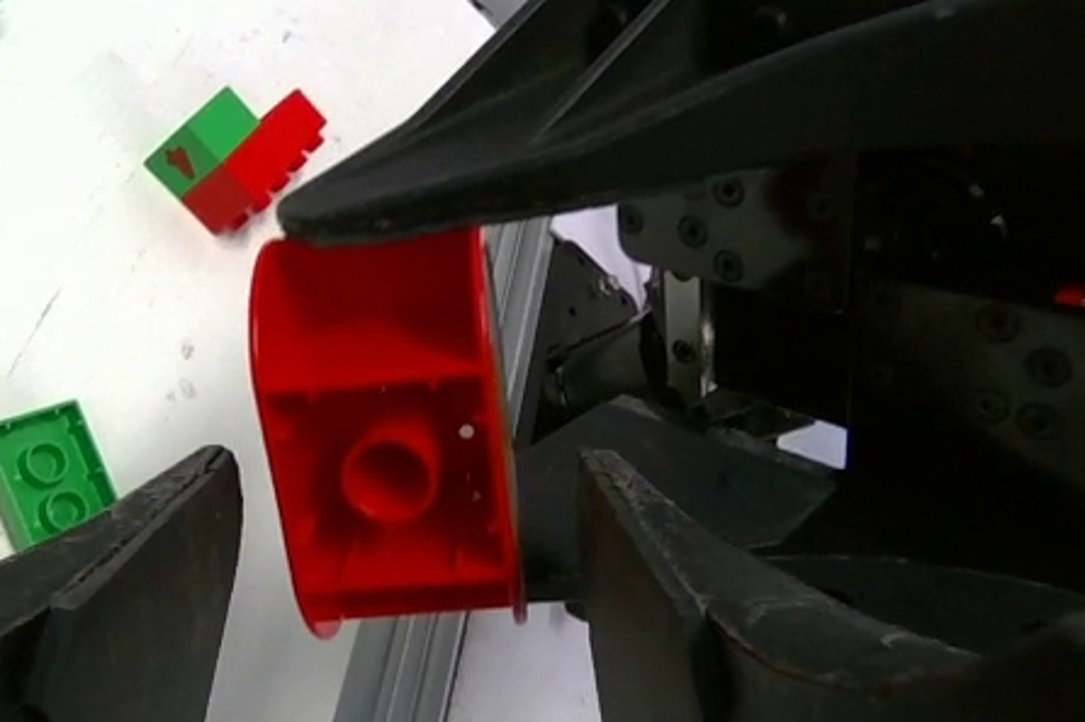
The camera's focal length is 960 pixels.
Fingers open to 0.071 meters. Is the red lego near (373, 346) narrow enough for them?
yes

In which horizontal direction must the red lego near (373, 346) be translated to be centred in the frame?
right

